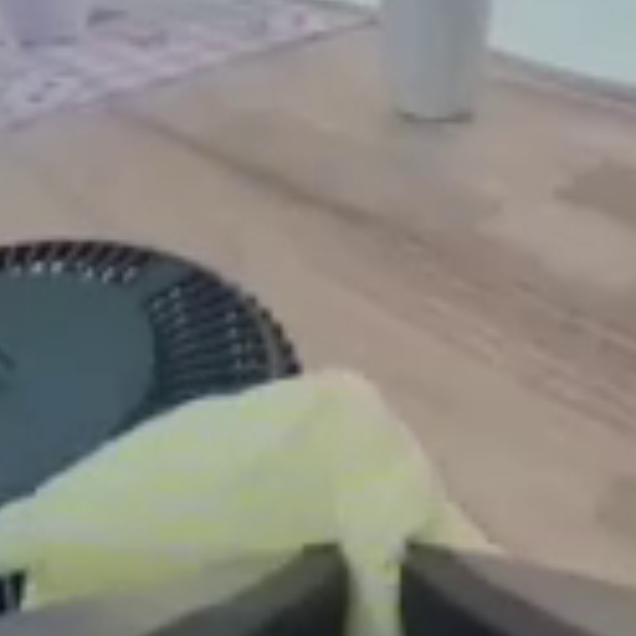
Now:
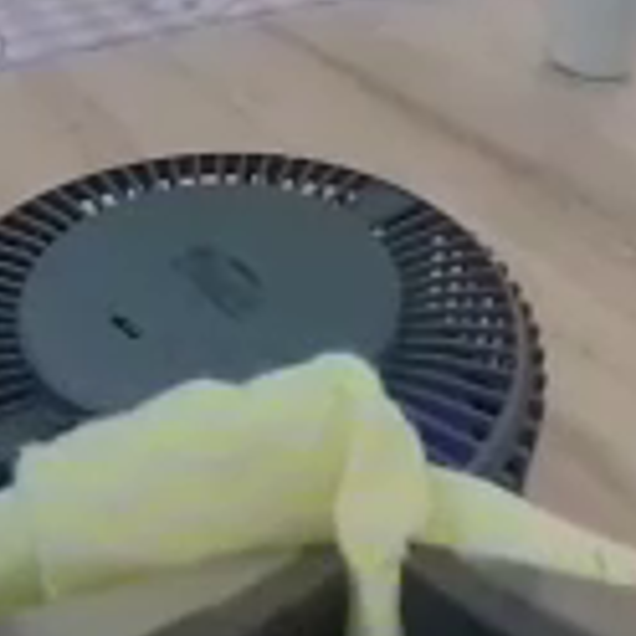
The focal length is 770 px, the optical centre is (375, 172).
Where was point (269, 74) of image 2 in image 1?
[111, 157]
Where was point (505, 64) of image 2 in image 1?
[347, 117]
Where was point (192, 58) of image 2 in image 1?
[36, 151]
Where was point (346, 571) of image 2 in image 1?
on the gripper
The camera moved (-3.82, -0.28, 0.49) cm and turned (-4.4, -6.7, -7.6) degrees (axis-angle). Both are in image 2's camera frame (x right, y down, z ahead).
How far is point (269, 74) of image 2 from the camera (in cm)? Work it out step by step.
In image 1: (111, 157)
Lens distortion: too large to triangulate
Depth by eye: about 47.5 cm
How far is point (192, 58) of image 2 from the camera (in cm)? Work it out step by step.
In image 1: (36, 151)
Lens distortion: too large to triangulate
Depth by eye: about 48.9 cm
